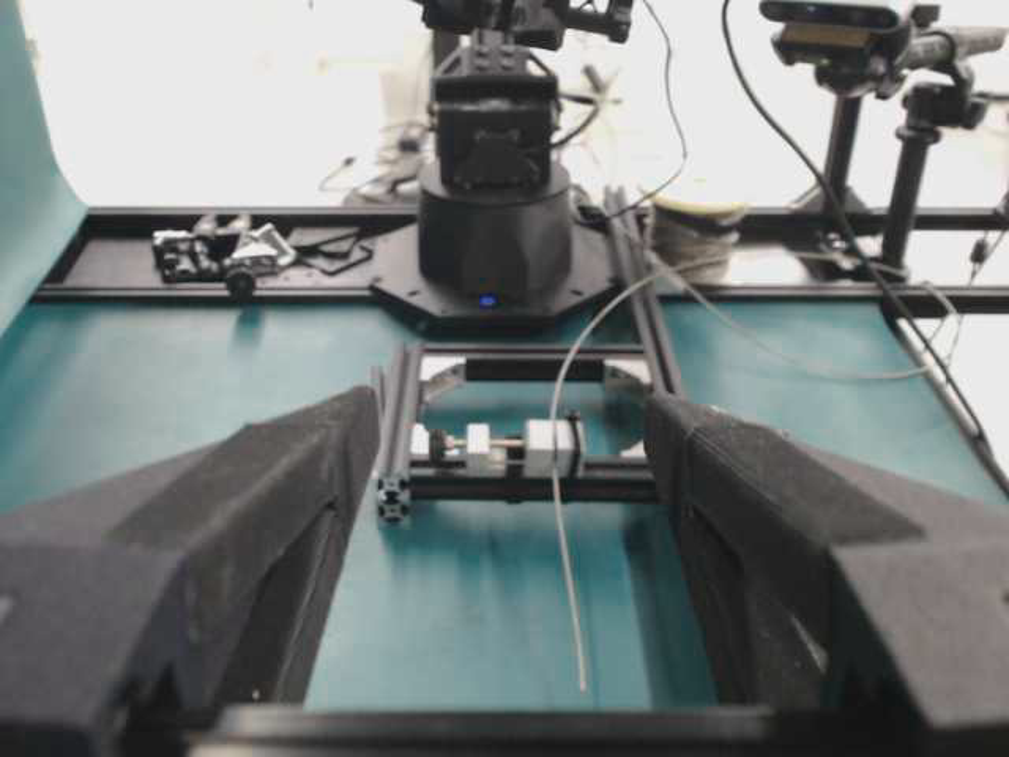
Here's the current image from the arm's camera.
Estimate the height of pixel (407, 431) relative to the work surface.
around 3.7 cm
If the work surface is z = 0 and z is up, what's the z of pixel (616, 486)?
around 2.5 cm
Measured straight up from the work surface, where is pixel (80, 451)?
around 0.0 cm
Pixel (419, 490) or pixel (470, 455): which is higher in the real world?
pixel (470, 455)
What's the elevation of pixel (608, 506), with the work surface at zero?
around 0.0 cm
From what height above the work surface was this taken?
around 37.3 cm
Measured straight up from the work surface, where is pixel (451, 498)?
around 1.7 cm
